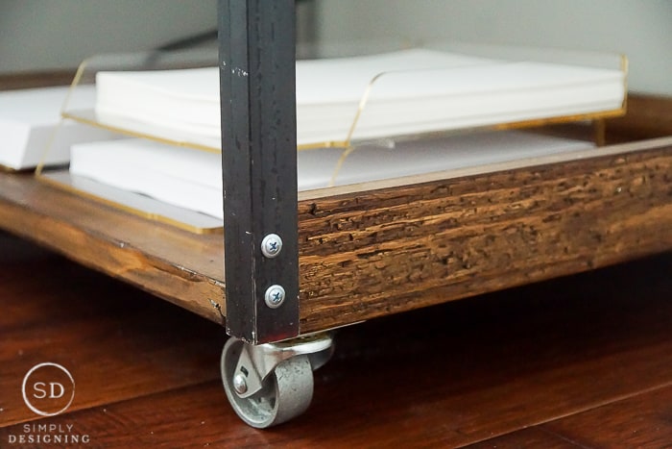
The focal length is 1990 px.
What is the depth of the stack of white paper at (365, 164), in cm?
112.1
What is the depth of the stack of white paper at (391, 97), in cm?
111.8
